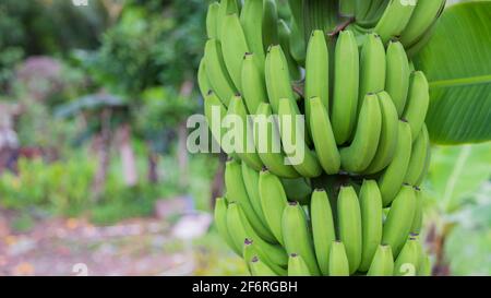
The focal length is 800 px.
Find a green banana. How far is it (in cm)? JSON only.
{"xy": [345, 86], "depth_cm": 106.5}
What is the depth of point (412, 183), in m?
1.138
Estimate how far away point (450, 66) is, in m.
1.317
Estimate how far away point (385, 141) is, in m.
1.069
